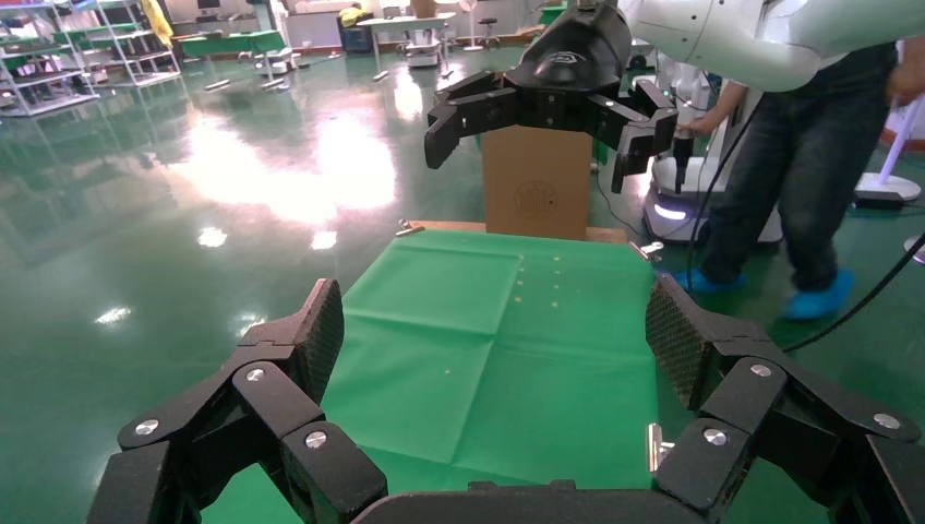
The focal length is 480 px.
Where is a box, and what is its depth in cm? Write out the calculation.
Location: (535, 158)
Opposite edges: (485, 178), (589, 186)
Size in pixels = √((589 − 485)² + (186 − 178)²) = 104 px
Real size ≈ 42.1 cm
Distance from the camera = focal length × real size ÷ size in pixels = 480 × 42.1 ÷ 104 = 194.3 cm
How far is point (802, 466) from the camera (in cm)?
9.8
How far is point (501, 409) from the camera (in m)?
0.704
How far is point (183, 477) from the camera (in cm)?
9.1
